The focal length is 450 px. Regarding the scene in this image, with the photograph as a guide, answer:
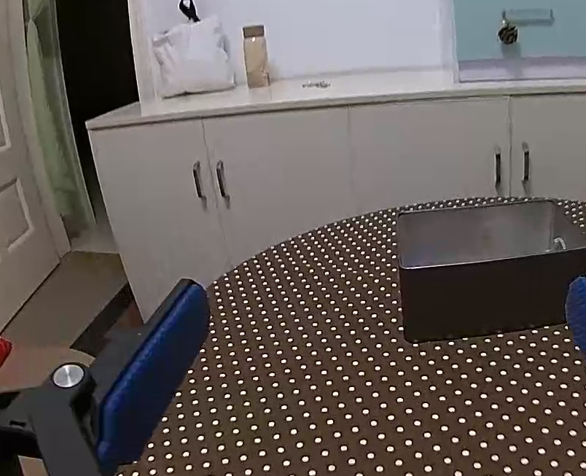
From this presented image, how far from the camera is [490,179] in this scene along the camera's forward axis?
3.233 ft

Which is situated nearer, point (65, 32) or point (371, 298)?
point (371, 298)

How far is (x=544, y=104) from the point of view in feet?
2.88

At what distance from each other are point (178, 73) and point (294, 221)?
67.1cm

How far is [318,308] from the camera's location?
387 mm

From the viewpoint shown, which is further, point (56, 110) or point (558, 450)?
point (56, 110)

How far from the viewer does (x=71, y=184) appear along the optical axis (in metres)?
2.26

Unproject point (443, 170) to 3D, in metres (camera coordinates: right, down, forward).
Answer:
(0.349, -0.155, 1.003)

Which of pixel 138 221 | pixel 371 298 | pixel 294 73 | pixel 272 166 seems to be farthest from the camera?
pixel 294 73

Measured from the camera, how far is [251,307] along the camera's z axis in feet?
1.32

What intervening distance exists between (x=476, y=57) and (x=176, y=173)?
32.64 inches

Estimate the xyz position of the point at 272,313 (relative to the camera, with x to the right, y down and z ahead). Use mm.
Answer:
(-19, 65, 392)

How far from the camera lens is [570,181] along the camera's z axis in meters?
0.94

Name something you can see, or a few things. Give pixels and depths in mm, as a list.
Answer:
- jar (256, 57): 1328 mm
- brown dotted cloth (358, 433): 258 mm
- white bag (194, 57): 1374 mm
- dark grey open box (493, 280): 289 mm

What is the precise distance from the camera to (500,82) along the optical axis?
0.94 meters

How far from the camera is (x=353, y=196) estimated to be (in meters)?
1.09

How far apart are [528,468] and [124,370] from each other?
219 mm

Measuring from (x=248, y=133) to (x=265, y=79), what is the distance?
362mm
